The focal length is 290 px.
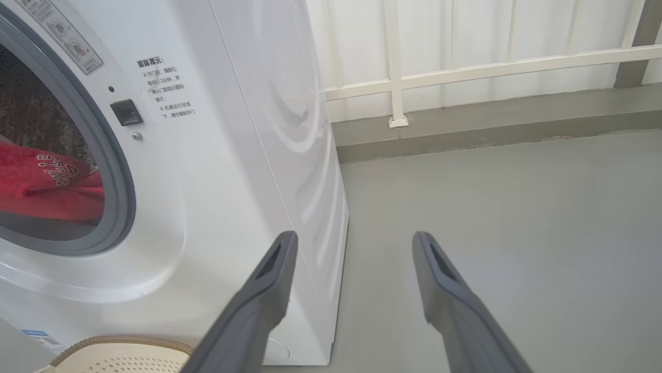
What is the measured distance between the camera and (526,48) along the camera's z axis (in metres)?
0.85

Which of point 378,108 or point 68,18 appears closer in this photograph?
point 68,18

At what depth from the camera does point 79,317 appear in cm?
44.1

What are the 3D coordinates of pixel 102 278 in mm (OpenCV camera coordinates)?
(-317, 127, 401)

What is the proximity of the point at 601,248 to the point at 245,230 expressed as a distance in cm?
64.3

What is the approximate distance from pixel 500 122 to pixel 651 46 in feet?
1.55

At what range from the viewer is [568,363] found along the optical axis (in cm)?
37.2

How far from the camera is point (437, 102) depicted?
1.02 metres

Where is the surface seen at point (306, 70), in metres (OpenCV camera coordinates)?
(-0.037, -0.180, 0.450)

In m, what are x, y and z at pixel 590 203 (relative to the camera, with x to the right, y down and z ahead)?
(0.584, 0.039, 0.604)

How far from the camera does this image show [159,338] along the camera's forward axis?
0.41 meters

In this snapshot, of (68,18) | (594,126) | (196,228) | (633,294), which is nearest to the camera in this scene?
(68,18)

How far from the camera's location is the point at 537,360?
0.39 metres

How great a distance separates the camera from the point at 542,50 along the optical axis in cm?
85.0

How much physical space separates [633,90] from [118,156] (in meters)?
1.38

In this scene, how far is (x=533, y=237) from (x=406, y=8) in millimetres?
717

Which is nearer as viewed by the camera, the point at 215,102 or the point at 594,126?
the point at 215,102

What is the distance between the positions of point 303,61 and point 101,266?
39.8cm

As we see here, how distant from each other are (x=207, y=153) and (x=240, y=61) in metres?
0.09

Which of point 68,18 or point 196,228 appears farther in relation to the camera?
point 196,228

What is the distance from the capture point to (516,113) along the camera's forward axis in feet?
2.93

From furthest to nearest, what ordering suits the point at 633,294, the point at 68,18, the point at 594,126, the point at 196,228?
the point at 594,126 → the point at 633,294 → the point at 196,228 → the point at 68,18

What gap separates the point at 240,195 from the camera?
0.26 meters
